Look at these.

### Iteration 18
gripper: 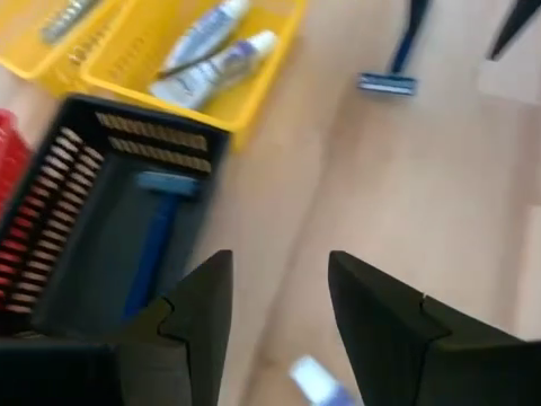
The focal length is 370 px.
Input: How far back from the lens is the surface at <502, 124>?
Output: 27.0 centimeters
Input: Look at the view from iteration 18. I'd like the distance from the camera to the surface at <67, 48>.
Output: 23.0 centimeters

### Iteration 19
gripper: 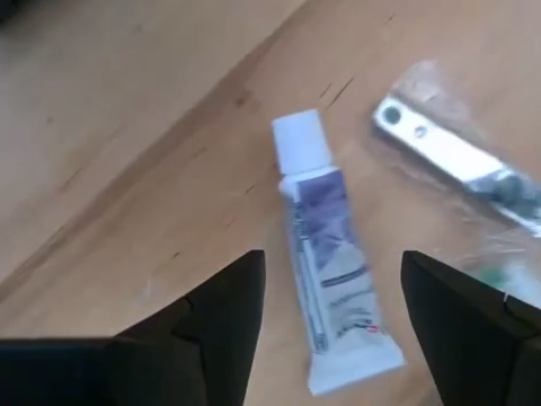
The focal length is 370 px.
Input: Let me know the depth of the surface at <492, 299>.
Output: 6.8 centimeters
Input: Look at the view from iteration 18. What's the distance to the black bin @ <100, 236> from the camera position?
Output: 24.0 centimeters

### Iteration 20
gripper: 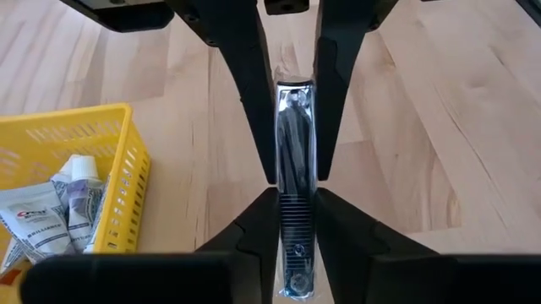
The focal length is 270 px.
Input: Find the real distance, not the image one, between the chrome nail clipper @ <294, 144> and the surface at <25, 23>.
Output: 46.3 centimeters
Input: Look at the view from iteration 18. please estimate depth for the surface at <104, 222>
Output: 24.3 centimeters
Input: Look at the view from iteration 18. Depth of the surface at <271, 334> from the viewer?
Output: 22.1 centimeters
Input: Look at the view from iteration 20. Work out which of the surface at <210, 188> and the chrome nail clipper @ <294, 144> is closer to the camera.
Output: The chrome nail clipper @ <294, 144>
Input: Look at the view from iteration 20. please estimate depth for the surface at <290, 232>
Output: 10.4 centimeters
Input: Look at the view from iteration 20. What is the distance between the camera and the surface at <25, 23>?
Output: 36.3 centimeters
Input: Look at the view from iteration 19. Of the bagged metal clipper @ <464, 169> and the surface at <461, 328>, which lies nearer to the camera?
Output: The surface at <461, 328>
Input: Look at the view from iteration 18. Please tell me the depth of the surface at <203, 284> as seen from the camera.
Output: 8.1 centimeters
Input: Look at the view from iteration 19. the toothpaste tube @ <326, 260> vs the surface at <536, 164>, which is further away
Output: The surface at <536, 164>
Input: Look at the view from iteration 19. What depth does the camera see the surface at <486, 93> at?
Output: 13.5 centimeters
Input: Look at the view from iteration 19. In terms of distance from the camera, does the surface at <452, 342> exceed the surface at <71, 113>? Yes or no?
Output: No
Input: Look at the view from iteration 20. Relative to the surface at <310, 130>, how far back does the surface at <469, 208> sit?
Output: 9.3 centimeters
